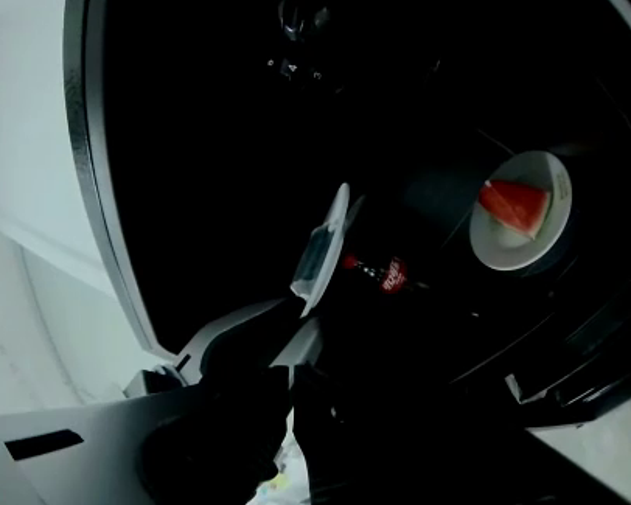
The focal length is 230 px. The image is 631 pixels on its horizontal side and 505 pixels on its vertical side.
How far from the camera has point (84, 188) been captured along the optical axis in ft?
0.31

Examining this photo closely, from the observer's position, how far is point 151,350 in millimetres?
221

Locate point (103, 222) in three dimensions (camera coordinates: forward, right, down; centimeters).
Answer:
(10.9, -12.8, -1.9)

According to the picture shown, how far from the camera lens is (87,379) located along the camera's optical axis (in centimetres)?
122.6

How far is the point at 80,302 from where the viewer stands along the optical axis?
87.6cm

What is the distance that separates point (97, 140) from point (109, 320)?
130.9cm

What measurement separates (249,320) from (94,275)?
0.82 metres

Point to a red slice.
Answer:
(516,212)

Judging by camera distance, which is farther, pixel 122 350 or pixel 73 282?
pixel 122 350

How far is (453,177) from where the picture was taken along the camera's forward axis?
0.33 metres

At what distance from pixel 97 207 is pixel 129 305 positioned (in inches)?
4.01

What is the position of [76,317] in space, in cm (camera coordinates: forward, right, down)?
(93.2, -137.0, 38.4)

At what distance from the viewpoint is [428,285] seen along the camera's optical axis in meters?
0.36

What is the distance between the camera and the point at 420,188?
0.34m

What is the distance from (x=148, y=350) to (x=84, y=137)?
0.802 ft

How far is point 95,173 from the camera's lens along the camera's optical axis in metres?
0.09
